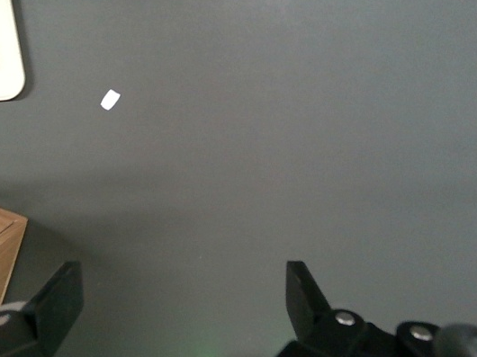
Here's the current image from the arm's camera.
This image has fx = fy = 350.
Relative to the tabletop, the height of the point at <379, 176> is 0 cm.
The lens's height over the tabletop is 52 cm.
